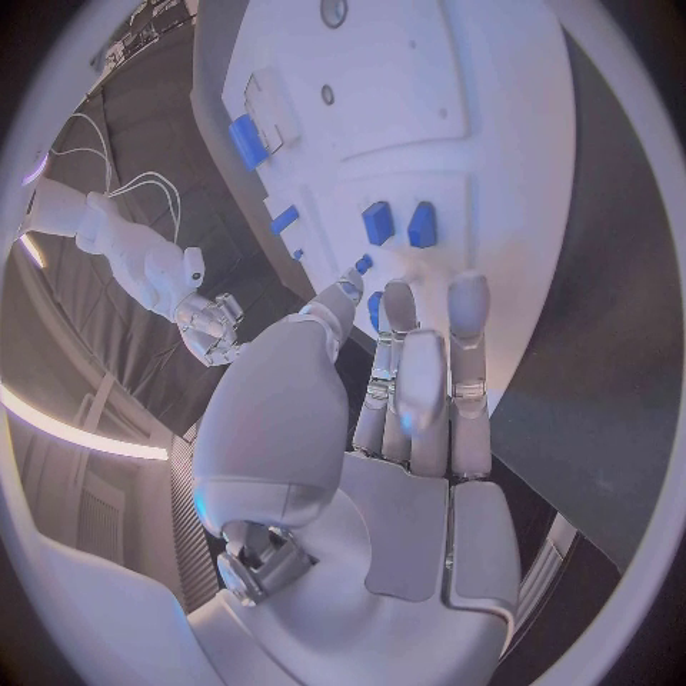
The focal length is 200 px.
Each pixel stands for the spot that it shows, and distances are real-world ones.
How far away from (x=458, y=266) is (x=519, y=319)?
2.08 inches

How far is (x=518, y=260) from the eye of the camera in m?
0.08

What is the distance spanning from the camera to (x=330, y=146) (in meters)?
0.13

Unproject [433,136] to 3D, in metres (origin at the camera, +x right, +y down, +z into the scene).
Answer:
(0.047, -0.091, 0.077)

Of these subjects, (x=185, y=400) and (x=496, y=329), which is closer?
(x=496, y=329)

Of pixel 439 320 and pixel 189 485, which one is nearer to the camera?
pixel 439 320

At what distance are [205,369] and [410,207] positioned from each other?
4.487 feet

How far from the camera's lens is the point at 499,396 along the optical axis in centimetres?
16.1

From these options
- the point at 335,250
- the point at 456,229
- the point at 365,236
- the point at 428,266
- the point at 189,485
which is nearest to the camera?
the point at 456,229

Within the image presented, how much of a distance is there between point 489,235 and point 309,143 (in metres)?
0.17

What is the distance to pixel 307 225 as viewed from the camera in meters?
0.24

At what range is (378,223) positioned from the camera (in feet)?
0.42

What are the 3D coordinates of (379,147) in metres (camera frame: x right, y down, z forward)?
(0.022, -0.106, 0.105)

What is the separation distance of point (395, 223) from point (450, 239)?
0.146 feet

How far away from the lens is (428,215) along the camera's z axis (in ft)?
0.34

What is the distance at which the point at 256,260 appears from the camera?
1.07 meters

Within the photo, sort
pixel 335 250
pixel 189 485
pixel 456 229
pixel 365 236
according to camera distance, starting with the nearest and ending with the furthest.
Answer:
pixel 456 229 < pixel 365 236 < pixel 335 250 < pixel 189 485

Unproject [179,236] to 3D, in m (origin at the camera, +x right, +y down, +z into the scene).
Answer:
(-0.932, -0.483, 0.785)

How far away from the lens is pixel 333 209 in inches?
7.58

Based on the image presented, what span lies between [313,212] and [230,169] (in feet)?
1.33

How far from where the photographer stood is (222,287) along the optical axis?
99.1 centimetres

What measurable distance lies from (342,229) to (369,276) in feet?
0.17

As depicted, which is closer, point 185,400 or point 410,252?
point 410,252
